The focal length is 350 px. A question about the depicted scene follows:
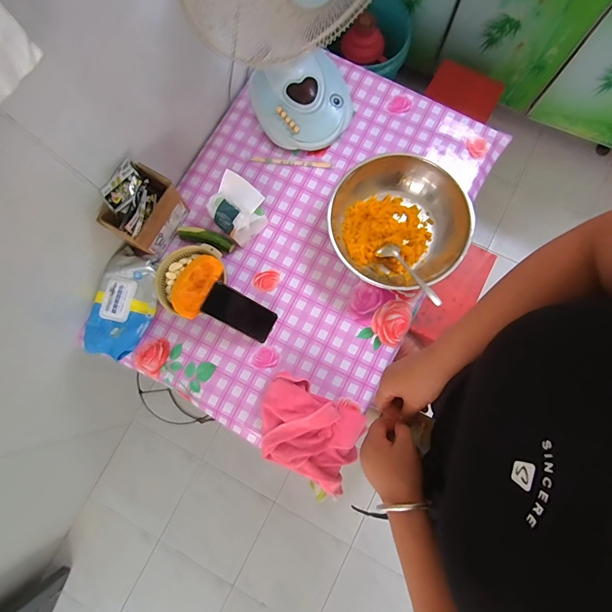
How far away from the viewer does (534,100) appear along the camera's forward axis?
132.2 cm

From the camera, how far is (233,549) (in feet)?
3.971

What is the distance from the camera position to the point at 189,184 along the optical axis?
0.872 meters

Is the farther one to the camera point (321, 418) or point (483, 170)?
point (483, 170)

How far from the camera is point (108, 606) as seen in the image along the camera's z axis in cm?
113.5

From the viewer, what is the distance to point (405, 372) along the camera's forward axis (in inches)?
17.81

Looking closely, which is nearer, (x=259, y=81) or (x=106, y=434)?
(x=259, y=81)

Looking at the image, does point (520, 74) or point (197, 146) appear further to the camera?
point (520, 74)

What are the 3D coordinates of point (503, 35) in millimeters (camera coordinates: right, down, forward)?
(650, -888, 1161)

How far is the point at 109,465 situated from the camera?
1230 mm

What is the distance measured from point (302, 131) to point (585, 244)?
0.689 m

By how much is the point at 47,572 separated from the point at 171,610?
0.480 meters

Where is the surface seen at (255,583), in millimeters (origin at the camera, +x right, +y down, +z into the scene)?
(-167, 922, 1172)

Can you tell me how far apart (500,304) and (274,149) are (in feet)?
2.258

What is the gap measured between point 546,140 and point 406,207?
3.275 ft

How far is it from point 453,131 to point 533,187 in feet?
2.556

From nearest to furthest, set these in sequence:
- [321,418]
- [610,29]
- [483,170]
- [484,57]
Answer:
[321,418] < [483,170] < [610,29] < [484,57]

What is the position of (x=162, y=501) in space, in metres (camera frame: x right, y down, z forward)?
(-0.504, 0.687, 1.240)

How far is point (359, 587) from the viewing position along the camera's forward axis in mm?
1185

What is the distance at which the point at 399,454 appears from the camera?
1.422 ft

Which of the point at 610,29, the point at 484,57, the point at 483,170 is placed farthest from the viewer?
the point at 484,57

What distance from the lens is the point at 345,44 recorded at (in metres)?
1.164

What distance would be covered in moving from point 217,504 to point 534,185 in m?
1.748
